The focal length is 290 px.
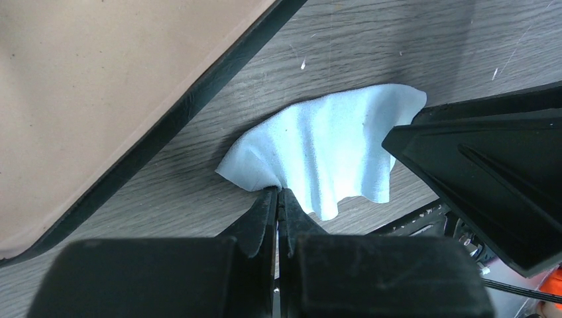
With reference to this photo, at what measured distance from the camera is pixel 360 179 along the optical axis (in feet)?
0.574

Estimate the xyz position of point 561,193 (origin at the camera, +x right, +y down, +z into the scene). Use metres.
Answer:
(0.105, 0.012, 0.106)

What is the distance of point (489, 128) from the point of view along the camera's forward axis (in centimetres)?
11.6

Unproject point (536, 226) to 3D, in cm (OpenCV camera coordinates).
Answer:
(10.0, 2.6, 11.1)

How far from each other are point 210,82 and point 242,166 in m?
0.068

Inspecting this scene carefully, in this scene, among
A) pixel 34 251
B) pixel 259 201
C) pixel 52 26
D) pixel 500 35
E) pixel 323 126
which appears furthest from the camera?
pixel 500 35

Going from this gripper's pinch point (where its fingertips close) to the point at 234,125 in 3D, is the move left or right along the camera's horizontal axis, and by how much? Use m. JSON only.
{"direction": "left", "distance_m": 0.018}

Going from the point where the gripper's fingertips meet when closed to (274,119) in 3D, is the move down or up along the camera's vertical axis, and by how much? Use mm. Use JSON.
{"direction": "up", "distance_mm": 37}

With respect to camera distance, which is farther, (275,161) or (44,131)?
(275,161)

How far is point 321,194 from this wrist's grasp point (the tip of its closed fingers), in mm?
28

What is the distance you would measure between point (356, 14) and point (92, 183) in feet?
0.412

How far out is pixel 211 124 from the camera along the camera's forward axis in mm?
121

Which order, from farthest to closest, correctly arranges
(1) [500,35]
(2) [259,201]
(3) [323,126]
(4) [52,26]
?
1. (1) [500,35]
2. (3) [323,126]
3. (2) [259,201]
4. (4) [52,26]

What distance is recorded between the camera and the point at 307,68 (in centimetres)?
13.1

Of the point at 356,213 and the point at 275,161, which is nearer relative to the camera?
the point at 275,161

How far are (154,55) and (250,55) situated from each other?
1.85 inches

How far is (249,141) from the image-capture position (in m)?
0.130

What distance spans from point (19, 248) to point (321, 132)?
0.393 ft

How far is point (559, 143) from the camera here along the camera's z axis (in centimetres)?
10.2

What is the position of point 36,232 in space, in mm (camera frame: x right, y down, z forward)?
(-56, 16, 65)

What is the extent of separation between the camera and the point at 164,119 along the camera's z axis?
0.212 ft

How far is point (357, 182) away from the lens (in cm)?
17.6

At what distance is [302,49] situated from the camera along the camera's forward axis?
12.6cm

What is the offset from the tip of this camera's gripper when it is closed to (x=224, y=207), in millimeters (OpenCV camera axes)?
(-26, 5, -7)

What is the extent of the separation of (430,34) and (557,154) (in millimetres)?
88
